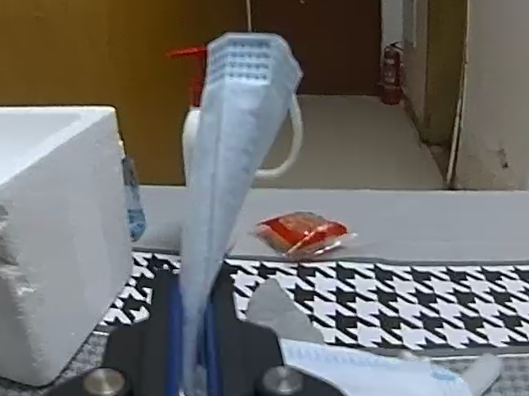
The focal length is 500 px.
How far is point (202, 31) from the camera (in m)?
2.547
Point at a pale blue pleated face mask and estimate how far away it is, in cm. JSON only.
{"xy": [250, 86], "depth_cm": 11.6}
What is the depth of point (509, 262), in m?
0.408
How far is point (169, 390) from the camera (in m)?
0.077
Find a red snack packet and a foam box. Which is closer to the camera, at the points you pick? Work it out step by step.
Red snack packet: pixel (300, 233), depth ≈ 46.6 cm
Foam box: pixel (18, 192), depth ≈ 29.0 cm
Comparison: 29.0 < 46.6
Closer: foam box
